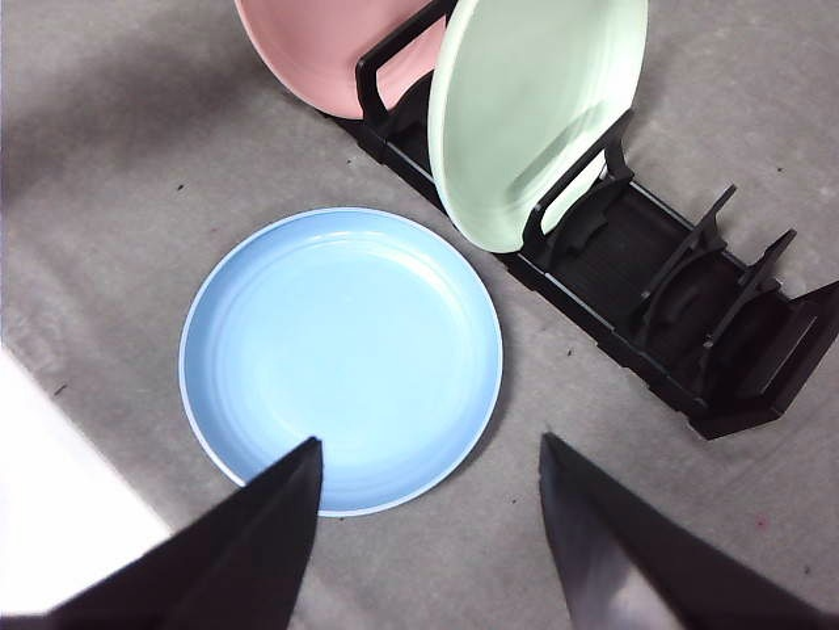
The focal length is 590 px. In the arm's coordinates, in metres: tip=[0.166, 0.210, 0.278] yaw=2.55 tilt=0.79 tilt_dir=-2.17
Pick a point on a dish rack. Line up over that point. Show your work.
Dish rack: at (703, 322)
Spot straight below the gripper: (422, 535)
Offset right in the image: about 0.192 m
Offset up in the image: about 0.140 m
Image right, in the arm's axes = (cos(yaw), sin(yaw)) = (cos(2.55), sin(2.55)) = (-0.830, 0.558)
Image up, in the arm's axes = (-sin(yaw), cos(yaw)) = (-0.558, -0.830)
Move = offset right * image right + offset up * image up = 0.192 * (-0.830, 0.558) + 0.140 * (-0.558, -0.830) = (-0.237, -0.009) m
Target = tip + move = (0.166, 0.210) + (-0.237, -0.009) = (-0.071, 0.201) m
Distance to move = sqrt((-0.237)^2 + (-0.009)^2) = 0.237 m
Already lined up (within 0.02 m)? 0.237 >= 0.02, so no
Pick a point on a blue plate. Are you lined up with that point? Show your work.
Blue plate: at (345, 328)
Spot straight below the gripper: (422, 535)
Offset right in the image: about -0.053 m
Offset up in the image: about 0.128 m
Image right, in the arm's axes = (cos(yaw), sin(yaw)) = (cos(2.55), sin(2.55)) = (-0.830, 0.558)
Image up, in the arm's axes = (-sin(yaw), cos(yaw)) = (-0.558, -0.830)
Move = offset right * image right + offset up * image up = -0.053 * (-0.830, 0.558) + 0.128 * (-0.558, -0.830) = (-0.027, -0.136) m
Target = tip + move = (0.166, 0.210) + (-0.027, -0.136) = (0.139, 0.074) m
Distance to move = sqrt((-0.027)^2 + (-0.136)^2) = 0.139 m
Lined up (within 0.02 m)? 0.139 >= 0.02, so no
